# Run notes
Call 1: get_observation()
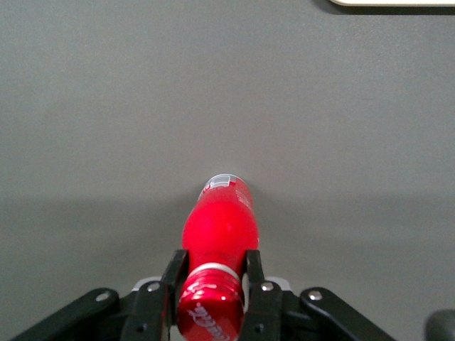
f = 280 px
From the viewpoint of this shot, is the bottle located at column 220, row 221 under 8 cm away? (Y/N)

N

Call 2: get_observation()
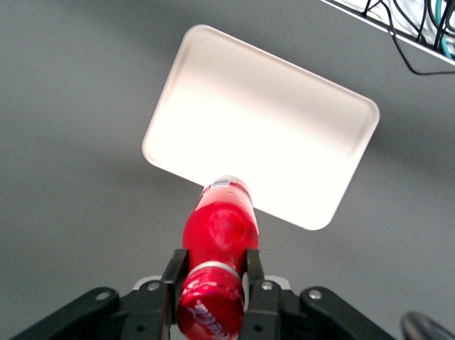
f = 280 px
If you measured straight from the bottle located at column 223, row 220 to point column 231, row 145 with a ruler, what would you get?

Roughly 34.5 cm in a straight line.

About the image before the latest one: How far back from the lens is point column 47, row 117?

Maybe 27.0 cm.

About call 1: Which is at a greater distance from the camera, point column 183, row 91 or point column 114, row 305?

Point column 183, row 91 lies farther out.

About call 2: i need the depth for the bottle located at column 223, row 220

16.6 cm, roughly.

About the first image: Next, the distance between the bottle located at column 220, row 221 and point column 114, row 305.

roughly 7.7 cm

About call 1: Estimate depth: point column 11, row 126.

Roughly 27.1 cm from the viewpoint.

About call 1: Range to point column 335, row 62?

Somewhere near 26.7 cm.

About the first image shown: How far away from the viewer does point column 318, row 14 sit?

25.9 cm or so.

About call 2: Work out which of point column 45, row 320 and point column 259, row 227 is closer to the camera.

Point column 45, row 320, it seems.

